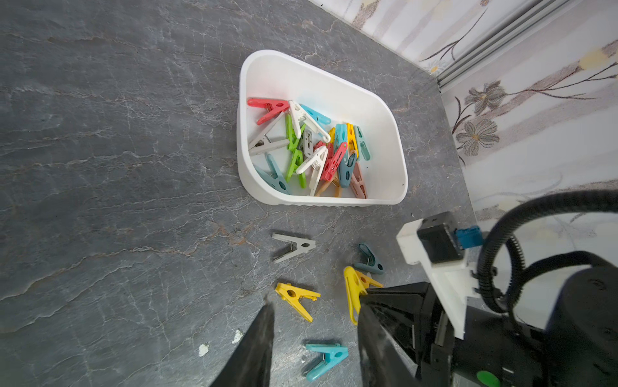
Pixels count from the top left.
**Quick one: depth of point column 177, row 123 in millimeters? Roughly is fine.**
Somewhere near 227 mm.

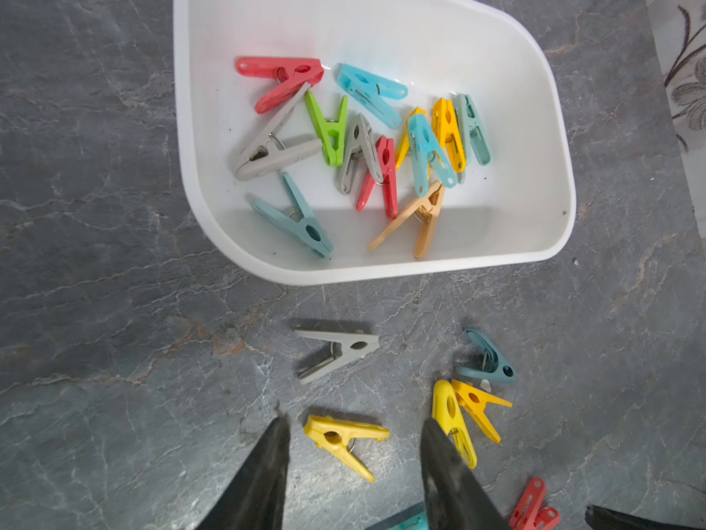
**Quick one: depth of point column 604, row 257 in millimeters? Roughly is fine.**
Somewhere near 320 mm.

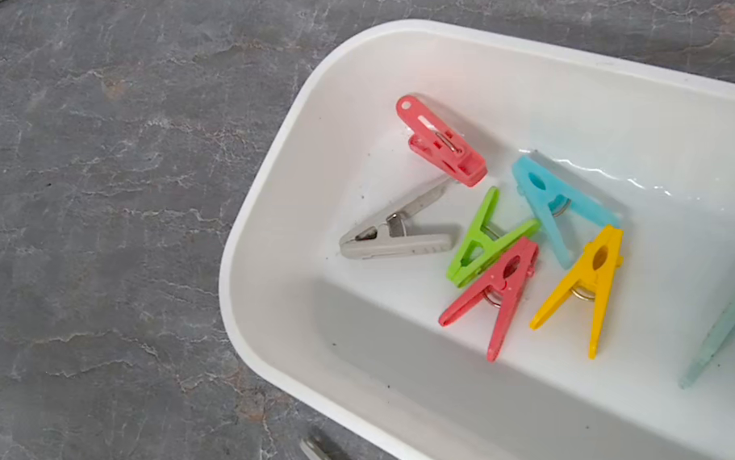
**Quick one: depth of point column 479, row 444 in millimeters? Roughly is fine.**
Somewhere near 240 mm.

